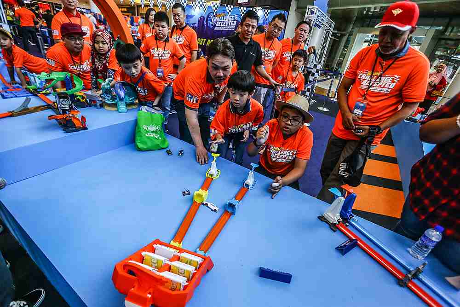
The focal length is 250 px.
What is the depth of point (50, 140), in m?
1.329
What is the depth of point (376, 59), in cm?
149.3
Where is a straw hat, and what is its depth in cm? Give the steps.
Location: (297, 106)
Edges: (278, 100), (313, 117)
Span in the image = sqrt((313 - 278)**2 + (117 - 100)**2) = 39 px
Real span ~ 22.6 cm
Depth = focal length * real span / span in the image = 250 * 22.6 / 39 = 144.9 cm
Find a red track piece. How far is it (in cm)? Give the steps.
Location: (190, 215)
Edges: (176, 243), (209, 178)
Span in the image = sqrt((209 - 176)**2 + (243 - 178)**2) = 73 px
Real span ~ 33.0 cm
Depth = focal length * real span / span in the image = 250 * 33.0 / 73 = 113.0 cm
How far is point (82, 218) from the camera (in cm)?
109.3
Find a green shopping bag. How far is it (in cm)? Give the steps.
Location: (150, 131)
Edges: (147, 112), (152, 150)
Span in the image = sqrt((152 - 147)**2 + (150 - 112)**2) = 38 px
Real span ~ 25.4 cm
Depth = focal length * real span / span in the image = 250 * 25.4 / 38 = 167.1 cm
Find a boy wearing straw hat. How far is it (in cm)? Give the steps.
Location: (284, 144)
Edges: (273, 197), (296, 95)
Span in the image = sqrt((296 - 273)**2 + (197 - 95)**2) = 105 px
Real span ~ 65.2 cm
Depth = focal length * real span / span in the image = 250 * 65.2 / 105 = 155.2 cm
